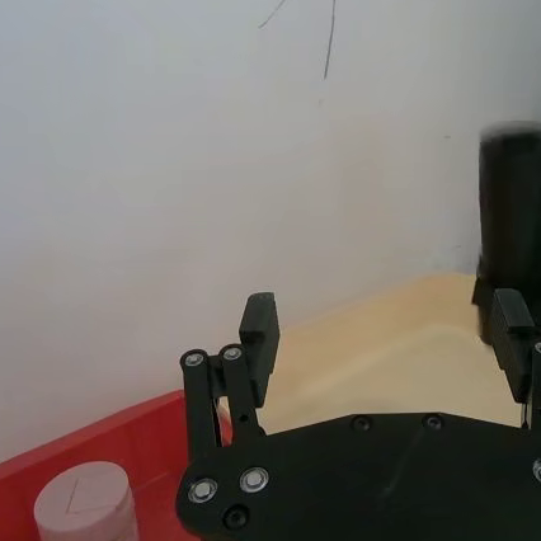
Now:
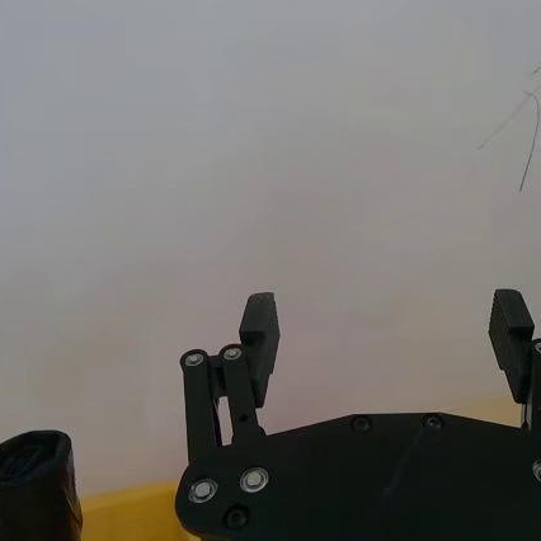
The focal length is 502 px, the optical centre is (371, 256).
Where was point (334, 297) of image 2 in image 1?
[98, 234]
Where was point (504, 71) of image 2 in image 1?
out of view
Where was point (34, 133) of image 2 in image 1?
out of view
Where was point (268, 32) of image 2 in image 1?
out of view
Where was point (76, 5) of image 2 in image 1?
out of view
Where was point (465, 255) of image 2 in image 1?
[268, 161]
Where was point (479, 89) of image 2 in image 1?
out of view
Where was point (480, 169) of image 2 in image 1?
[268, 54]
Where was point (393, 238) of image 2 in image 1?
[164, 151]
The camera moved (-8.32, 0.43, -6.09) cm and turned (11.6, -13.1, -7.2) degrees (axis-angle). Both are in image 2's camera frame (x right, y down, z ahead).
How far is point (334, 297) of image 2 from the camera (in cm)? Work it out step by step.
In image 1: (98, 234)
Lens distortion: small
Corrected for the turn = (98, 234) rotated by (-11.6, 13.1, 7.2) degrees = (230, 309)
Shift in x = 230 − 334 = -104 px
Pixels from centre = 230 − 371 = -141 px
Depth = (focal length × move right − pixels from centre × move ahead) / shift = (502 × (-8.32) − (-141) × (-6.09)) / (-104) = (-4176.64 − 858.69) / (-104) = -5035.33 / (-104) = 48.4 cm
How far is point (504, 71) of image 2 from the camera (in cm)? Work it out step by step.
In image 1: out of view, so can't triangulate
Depth ≈ 50.5 cm
